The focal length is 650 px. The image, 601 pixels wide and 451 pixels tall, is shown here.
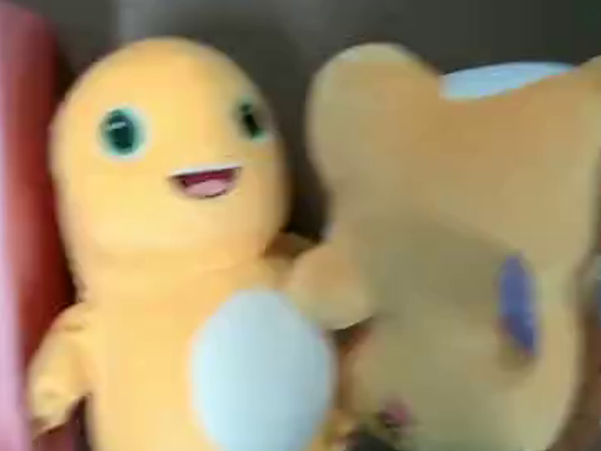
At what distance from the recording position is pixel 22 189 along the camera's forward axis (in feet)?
1.042

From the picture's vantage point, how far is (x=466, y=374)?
0.283 meters

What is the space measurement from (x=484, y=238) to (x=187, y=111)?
0.134 m

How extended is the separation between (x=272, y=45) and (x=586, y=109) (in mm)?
181

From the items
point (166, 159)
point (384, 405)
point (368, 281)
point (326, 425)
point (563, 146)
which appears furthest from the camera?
point (326, 425)

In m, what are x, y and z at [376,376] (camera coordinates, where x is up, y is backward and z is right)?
(-0.075, -0.317, 0.038)

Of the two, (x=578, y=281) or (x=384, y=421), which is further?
(x=384, y=421)

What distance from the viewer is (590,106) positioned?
255mm

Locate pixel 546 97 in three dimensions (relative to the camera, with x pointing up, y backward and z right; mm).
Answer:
(51, -263, 99)

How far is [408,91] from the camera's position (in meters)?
0.282

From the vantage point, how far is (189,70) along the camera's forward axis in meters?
0.282

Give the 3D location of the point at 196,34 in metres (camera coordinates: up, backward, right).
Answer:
(0.105, -0.370, -0.058)

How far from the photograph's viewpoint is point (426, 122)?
27.4 cm

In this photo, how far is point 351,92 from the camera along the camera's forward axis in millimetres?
286

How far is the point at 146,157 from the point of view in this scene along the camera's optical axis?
0.907ft

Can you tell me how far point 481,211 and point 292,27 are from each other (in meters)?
0.170

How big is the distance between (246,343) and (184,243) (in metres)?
0.054

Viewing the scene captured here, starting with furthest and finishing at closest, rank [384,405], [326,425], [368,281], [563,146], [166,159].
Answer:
[326,425], [384,405], [368,281], [166,159], [563,146]

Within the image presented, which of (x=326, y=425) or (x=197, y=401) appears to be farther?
(x=326, y=425)

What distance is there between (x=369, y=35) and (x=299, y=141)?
0.230ft

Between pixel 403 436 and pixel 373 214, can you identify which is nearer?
pixel 373 214

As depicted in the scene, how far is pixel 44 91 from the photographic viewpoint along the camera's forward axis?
1.149ft

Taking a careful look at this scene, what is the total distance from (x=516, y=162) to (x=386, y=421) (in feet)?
0.486
